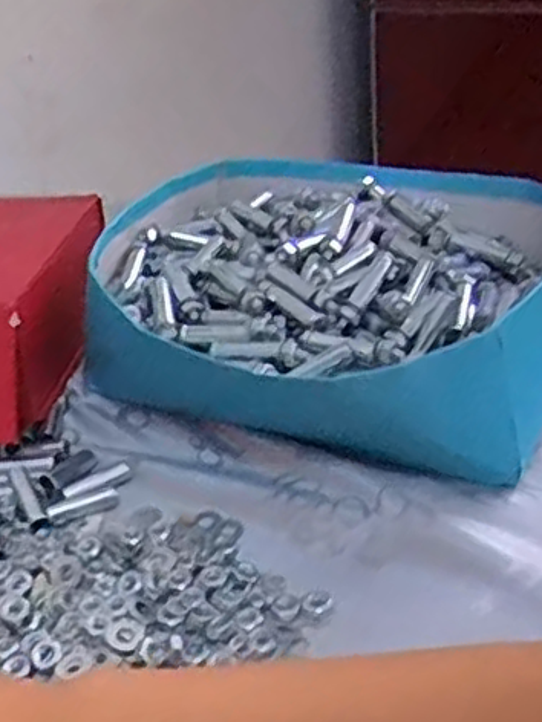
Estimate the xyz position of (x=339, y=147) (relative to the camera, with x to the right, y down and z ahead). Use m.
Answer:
(0.157, -0.491, 2.139)

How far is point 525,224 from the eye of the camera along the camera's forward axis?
61.0 cm

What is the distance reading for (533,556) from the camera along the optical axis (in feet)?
1.443

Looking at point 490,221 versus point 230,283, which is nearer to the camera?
point 230,283

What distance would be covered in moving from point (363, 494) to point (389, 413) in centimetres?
4.5

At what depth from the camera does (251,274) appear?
1.814 ft

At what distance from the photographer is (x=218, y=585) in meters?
0.436

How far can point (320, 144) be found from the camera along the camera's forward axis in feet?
6.971

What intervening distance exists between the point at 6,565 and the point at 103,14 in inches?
49.99

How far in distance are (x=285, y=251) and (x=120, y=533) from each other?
20.1 centimetres

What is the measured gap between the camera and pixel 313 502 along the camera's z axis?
1.586ft

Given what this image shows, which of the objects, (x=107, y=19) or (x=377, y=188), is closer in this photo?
(x=377, y=188)

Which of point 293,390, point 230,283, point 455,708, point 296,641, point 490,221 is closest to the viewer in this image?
point 455,708

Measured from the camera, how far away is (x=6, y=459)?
1.738ft

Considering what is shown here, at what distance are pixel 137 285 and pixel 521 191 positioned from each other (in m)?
0.263

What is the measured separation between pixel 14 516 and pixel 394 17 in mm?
1785

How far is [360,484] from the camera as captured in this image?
483 millimetres

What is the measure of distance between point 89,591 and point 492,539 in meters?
0.199

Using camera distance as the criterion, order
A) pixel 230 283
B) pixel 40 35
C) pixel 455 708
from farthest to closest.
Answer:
pixel 40 35
pixel 230 283
pixel 455 708

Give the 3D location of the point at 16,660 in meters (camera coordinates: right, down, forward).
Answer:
(-0.115, 0.135, 0.409)

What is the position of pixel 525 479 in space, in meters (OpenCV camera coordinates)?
(0.139, 0.065, 0.499)

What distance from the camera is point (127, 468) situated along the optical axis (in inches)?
20.48

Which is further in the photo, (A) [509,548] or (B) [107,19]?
(B) [107,19]
